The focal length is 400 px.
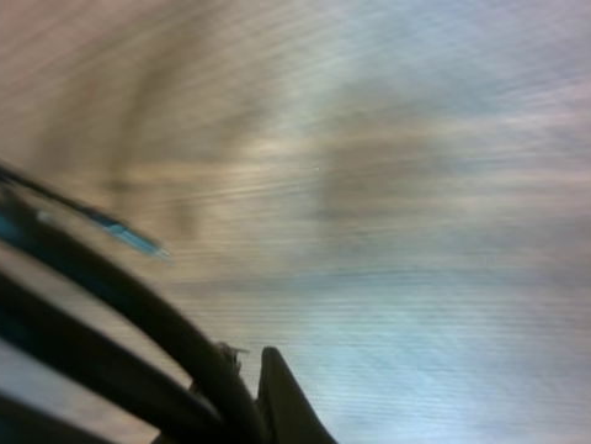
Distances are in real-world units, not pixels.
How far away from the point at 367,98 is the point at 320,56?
3.0 centimetres

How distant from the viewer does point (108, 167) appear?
0.228 meters

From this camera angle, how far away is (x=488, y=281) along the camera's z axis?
0.201 m

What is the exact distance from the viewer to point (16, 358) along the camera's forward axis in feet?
0.933

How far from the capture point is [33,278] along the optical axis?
258mm

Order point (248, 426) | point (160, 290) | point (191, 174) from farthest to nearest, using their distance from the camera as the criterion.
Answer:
point (160, 290)
point (191, 174)
point (248, 426)

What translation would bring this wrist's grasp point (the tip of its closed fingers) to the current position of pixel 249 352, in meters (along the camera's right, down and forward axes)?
(-0.019, 0.044, 0.145)

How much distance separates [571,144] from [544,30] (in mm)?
49

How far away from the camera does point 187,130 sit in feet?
0.698

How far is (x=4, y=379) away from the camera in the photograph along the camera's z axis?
0.293 metres

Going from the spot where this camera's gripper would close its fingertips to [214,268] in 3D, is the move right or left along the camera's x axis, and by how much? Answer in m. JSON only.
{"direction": "left", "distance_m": 0.038}

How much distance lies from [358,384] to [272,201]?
0.114 metres

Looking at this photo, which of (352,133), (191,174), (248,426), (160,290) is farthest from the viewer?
(160,290)

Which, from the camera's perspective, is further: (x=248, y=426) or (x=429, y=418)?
(x=429, y=418)

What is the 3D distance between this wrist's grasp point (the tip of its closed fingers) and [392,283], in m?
0.130

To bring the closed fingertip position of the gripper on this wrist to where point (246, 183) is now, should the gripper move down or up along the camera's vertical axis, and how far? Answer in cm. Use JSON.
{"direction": "up", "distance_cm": 5.5}

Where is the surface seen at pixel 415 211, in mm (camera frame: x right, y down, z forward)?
(57, -5, 200)

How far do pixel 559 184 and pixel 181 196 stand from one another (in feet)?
0.602

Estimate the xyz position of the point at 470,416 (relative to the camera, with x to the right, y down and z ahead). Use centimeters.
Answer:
(9.2, 10.2, 22.0)

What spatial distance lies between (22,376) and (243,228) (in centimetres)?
22.5

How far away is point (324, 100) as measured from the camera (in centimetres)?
19.5

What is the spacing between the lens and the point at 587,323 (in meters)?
0.197

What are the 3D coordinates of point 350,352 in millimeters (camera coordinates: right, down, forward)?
(30, 72, 225)

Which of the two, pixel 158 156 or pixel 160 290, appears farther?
pixel 160 290

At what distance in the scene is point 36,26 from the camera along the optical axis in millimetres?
216
